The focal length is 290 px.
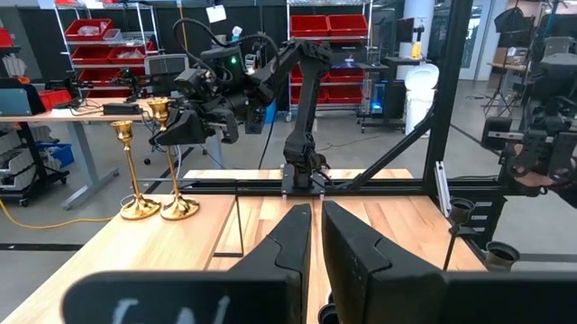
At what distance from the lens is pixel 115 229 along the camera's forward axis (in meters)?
0.467

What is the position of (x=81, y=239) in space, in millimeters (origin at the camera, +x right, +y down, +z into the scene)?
(-1468, 527, 2025)

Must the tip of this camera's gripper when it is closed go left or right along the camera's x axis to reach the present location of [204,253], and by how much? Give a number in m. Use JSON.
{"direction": "left", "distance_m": 0.133}

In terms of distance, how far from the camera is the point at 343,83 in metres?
4.473

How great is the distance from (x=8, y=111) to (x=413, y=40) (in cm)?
404.6

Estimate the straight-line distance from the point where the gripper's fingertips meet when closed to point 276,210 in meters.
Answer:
0.682

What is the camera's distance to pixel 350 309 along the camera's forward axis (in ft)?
0.240

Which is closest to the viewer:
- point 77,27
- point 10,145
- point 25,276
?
point 25,276

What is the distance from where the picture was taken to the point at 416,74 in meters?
3.507

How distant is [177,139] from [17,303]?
6.031 feet

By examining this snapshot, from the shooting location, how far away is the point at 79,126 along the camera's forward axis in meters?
2.485

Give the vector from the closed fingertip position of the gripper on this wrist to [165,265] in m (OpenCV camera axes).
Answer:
(-0.179, 0.117, 0.280)

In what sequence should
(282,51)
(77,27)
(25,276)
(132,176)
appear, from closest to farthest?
(132,176)
(282,51)
(25,276)
(77,27)

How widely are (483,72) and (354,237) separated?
601.0 cm

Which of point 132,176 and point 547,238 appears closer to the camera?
point 132,176

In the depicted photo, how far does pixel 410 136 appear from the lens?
78.1 cm

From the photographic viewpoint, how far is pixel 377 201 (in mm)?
819

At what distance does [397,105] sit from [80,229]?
12.378 ft

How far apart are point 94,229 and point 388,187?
219.7 cm

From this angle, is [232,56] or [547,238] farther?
[547,238]

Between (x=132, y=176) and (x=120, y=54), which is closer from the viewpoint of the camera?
(x=132, y=176)

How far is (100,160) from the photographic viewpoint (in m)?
3.296

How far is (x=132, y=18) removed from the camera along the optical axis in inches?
171.36

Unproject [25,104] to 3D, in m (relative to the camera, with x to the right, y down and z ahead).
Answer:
(-1.888, -0.428, 2.055)

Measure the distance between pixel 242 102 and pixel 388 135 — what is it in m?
3.670

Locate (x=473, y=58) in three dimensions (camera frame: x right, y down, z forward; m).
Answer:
(3.073, -1.799, 4.857)

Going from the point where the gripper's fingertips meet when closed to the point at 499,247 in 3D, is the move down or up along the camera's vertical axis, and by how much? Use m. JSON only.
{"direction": "down", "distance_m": 0.074}
